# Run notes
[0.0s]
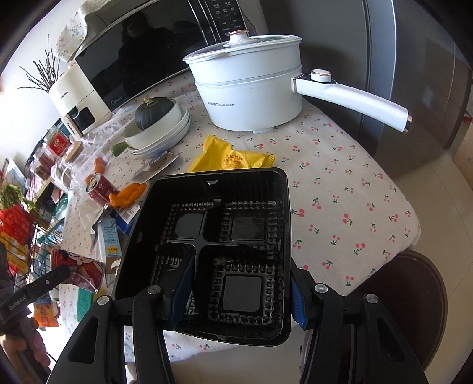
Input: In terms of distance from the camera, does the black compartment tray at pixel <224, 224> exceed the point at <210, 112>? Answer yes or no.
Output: No.
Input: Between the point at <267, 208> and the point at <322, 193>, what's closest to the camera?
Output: The point at <267, 208>.
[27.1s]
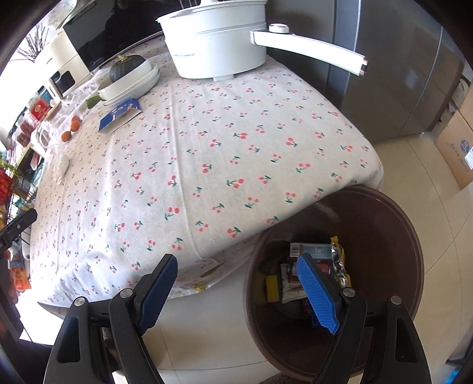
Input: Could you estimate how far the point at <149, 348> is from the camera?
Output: Roughly 15.5 inches.
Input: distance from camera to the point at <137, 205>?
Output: Roughly 8.0 inches.
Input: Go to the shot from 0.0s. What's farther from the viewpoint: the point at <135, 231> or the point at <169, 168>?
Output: The point at <169, 168>.
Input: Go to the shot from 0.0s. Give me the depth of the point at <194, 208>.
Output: Roughly 6.0 inches.
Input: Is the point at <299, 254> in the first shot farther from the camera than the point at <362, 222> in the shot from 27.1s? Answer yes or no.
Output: No.
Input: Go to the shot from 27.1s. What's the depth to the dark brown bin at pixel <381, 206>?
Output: Roughly 7.9 inches.
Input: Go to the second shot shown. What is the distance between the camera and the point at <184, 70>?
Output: Roughly 11.7 inches.
